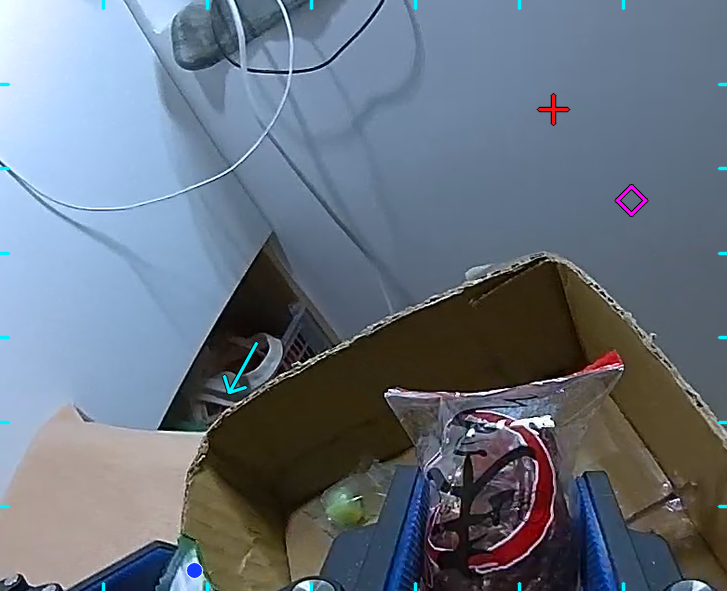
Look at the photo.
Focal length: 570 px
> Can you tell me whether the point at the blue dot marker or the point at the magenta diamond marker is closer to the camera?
the point at the blue dot marker
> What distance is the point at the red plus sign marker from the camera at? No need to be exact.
0.51 meters
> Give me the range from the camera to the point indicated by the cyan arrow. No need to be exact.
0.80 meters
